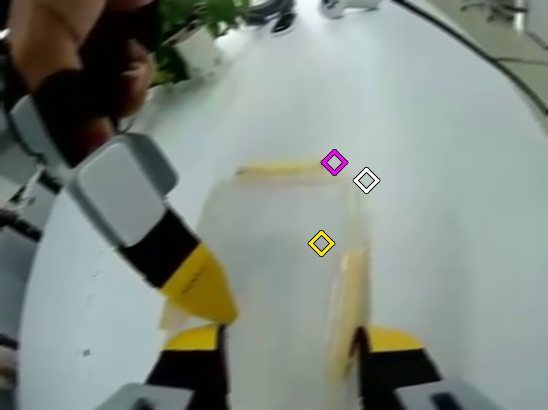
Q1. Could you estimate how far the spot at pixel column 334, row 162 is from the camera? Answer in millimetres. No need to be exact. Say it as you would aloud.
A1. two hundred forty-two millimetres

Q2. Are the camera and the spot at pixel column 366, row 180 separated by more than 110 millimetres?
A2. yes

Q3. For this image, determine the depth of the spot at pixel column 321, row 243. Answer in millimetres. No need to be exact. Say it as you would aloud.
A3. two hundred six millimetres

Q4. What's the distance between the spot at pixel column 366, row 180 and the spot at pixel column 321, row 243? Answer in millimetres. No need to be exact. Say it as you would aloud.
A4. seventy millimetres

